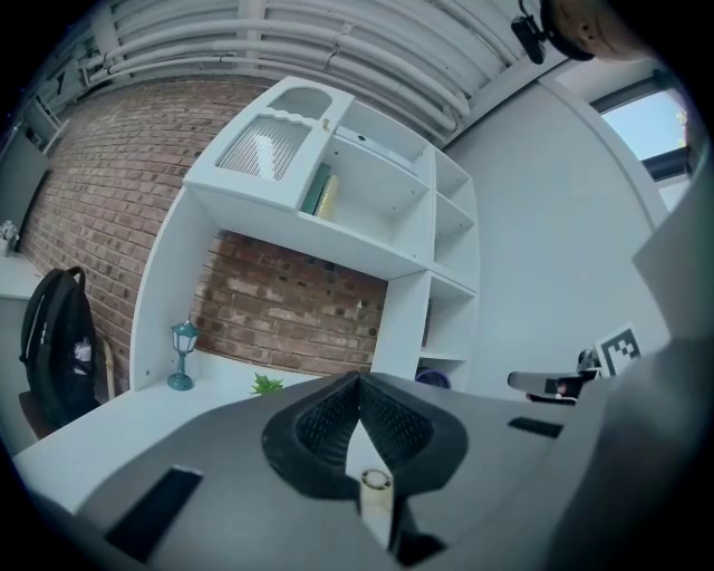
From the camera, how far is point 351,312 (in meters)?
0.747

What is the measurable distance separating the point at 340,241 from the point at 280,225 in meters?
0.178

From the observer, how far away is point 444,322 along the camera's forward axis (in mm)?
712

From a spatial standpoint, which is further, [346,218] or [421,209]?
[346,218]

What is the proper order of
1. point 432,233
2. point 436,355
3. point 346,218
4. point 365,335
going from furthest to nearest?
point 365,335
point 346,218
point 432,233
point 436,355

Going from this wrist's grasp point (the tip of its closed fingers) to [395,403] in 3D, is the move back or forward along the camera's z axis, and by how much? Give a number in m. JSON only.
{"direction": "back", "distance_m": 0.039}

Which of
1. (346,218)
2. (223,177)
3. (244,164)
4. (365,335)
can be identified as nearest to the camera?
(223,177)

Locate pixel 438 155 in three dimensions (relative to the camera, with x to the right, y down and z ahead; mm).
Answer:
(407, -664, 676)

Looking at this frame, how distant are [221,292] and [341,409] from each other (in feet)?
2.290

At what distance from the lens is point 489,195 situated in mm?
821

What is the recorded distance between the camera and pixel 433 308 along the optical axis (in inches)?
31.42

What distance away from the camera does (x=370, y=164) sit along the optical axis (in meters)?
0.530

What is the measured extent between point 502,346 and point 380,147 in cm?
96.2

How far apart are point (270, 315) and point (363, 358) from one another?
447 millimetres

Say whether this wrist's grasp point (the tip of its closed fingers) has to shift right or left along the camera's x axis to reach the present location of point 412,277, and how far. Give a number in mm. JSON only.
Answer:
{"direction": "right", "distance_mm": 183}

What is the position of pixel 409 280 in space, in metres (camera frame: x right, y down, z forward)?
(0.184, -0.023, 0.583)

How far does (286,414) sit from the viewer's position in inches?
2.21

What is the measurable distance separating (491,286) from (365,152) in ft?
2.734

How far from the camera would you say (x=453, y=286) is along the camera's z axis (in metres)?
0.557

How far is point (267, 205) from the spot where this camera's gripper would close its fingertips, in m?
0.412

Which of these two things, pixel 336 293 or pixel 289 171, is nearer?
pixel 289 171

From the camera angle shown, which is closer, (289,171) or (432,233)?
(289,171)

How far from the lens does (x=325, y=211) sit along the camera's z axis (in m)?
0.497

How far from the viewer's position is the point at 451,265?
76.1 cm

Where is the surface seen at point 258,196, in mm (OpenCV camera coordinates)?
(-229, -207, 327)

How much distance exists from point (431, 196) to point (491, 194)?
25.08 inches

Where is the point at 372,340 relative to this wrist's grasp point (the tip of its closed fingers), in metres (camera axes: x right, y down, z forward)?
(0.057, 0.200, 0.660)
